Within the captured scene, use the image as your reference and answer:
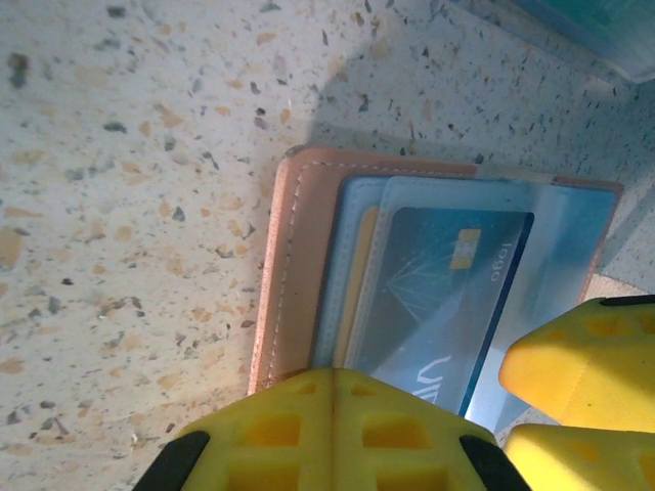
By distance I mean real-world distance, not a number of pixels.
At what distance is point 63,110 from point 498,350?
0.14m

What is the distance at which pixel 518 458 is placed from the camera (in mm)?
88

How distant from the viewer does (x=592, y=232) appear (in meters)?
0.15

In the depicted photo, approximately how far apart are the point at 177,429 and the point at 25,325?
0.125 ft

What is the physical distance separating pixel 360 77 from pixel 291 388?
65 millimetres

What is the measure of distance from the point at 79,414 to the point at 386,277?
6.7cm

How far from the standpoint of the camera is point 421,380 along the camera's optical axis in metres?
0.11

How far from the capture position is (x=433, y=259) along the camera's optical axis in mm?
100

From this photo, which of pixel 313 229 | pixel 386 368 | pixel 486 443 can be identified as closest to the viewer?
pixel 486 443

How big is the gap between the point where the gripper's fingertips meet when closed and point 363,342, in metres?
0.01

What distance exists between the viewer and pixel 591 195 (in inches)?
5.47

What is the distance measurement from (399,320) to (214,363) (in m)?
0.05

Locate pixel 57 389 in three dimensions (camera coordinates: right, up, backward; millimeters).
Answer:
(-46, -25, -68)

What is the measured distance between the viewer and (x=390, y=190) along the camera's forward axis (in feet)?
0.28

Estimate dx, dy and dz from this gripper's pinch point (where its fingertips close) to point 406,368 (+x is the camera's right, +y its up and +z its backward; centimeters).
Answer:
(2.0, 0.0, -1.6)

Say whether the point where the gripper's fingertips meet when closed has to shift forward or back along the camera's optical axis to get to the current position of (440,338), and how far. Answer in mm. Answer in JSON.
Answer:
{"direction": "forward", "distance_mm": 19}

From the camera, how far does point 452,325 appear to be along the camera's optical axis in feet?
0.37

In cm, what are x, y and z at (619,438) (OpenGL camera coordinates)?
(6.0, -4.0, -8.1)

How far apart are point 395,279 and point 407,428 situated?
0.113 feet

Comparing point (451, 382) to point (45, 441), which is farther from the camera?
point (451, 382)

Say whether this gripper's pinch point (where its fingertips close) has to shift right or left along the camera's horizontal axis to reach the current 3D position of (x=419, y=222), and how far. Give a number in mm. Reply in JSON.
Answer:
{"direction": "right", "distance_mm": 20}

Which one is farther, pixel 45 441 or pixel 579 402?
pixel 579 402

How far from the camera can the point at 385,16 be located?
3.18 inches

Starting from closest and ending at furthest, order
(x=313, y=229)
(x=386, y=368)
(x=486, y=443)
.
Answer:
(x=486, y=443) < (x=313, y=229) < (x=386, y=368)

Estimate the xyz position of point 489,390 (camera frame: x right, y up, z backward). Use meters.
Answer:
(0.057, -0.051, -0.139)

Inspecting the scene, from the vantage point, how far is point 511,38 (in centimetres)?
10.5

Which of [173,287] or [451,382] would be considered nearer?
[173,287]
